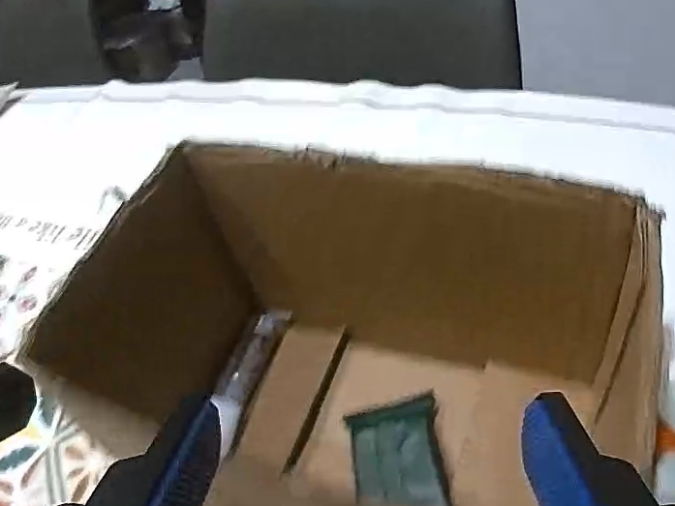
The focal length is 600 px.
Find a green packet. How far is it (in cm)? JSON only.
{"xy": [399, 452], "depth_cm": 30.3}
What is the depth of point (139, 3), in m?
2.261
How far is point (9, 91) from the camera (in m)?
0.731
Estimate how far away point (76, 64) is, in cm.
80.9
